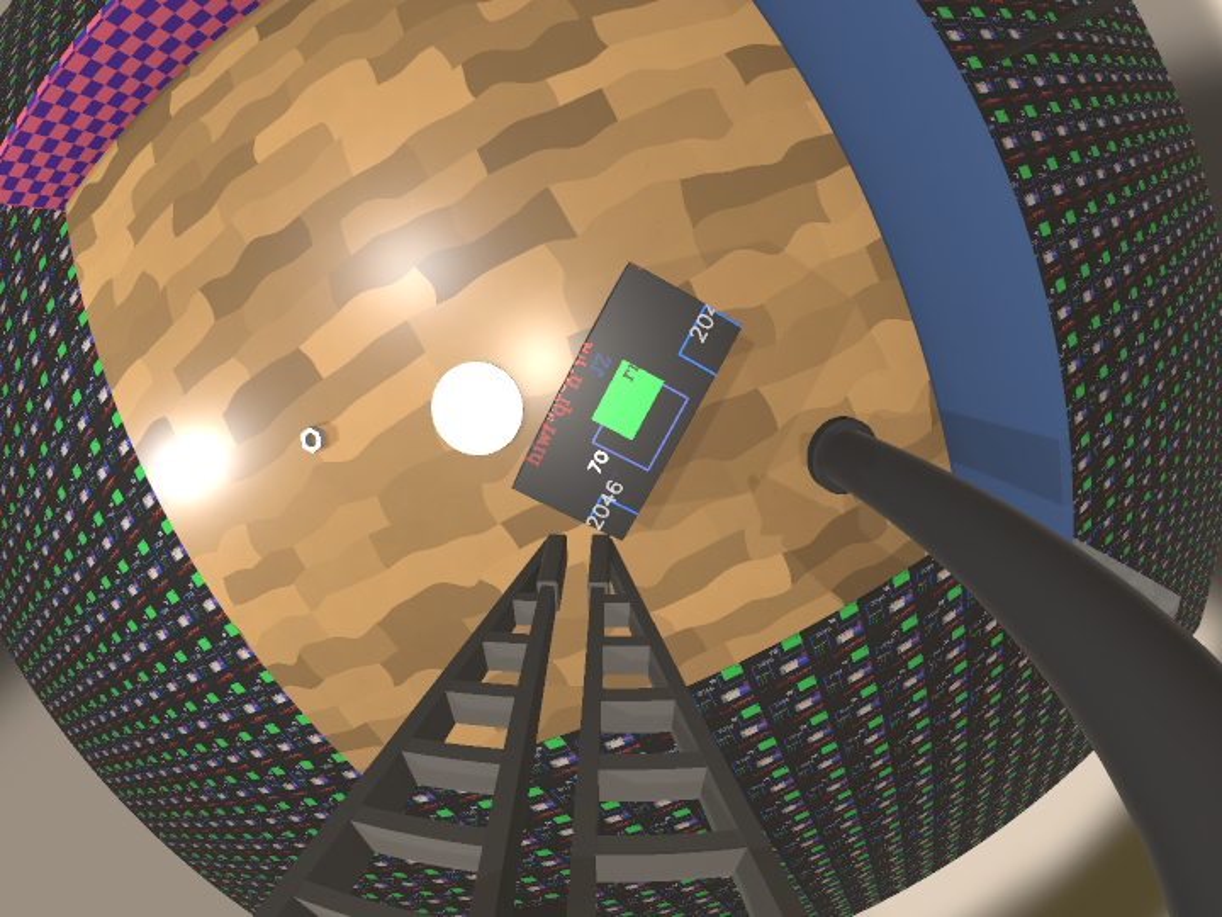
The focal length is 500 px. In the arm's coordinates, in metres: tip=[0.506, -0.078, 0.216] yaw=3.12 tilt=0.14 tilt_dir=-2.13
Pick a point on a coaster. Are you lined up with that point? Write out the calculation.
Coaster: pixel (477, 408)
Spot straight below the gripper: (579, 403)
Gap right in the image ≈ -0.107 m
Gap up in the image ≈ -0.014 m
Image right, in the arm's axes = (cos(yaw), sin(yaw)) = (cos(3.12), sin(3.12)) = (-1.000, 0.022)
Image up, in the arm's axes = (-sin(yaw), cos(yaw)) = (-0.022, -1.000)
Move = gap right × image right + gap up × image up = -0.107 × (-1.000, 0.022) + (-0.014) × (-0.022, -1.000) = (0.107, 0.012) m
New position = tip + move = (0.506, -0.078) + (0.107, 0.012) = (0.613, -0.066) m
Distance to move = √(0.107² + 0.012²) = 0.108 m
Lined up (within 0.02 m)? 0.108 ≥ 0.02, so no
